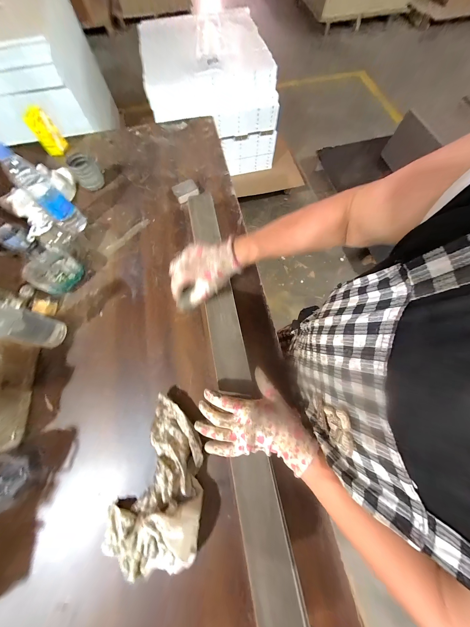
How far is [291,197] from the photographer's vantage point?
156.2 centimetres

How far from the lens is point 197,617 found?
334mm

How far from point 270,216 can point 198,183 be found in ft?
3.724

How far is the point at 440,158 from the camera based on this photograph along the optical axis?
0.192 metres

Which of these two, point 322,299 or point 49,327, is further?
point 322,299

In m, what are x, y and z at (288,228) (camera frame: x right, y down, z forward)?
(0.088, -0.139, 0.330)

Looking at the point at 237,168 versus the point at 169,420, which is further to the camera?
the point at 237,168

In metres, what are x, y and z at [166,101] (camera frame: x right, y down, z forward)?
(-0.405, -1.254, 1.187)

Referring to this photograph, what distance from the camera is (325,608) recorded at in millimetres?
333

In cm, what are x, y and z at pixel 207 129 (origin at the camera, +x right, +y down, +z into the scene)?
(-9.9, -66.8, 73.0)

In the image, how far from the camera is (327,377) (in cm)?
25.2

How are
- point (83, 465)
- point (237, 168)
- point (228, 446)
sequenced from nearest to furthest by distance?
point (228, 446)
point (83, 465)
point (237, 168)

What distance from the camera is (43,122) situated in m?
0.622

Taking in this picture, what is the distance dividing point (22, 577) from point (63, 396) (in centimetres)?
29.2

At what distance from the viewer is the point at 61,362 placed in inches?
18.48

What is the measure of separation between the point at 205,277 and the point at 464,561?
14.49 inches

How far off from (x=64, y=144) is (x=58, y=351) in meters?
0.725

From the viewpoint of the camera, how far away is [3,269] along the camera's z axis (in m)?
0.560

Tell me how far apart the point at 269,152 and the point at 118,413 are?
1.802 m

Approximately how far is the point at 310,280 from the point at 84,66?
7.216ft

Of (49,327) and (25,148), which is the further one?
(25,148)

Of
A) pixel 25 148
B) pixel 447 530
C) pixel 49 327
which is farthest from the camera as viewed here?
pixel 25 148

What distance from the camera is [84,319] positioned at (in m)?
0.497
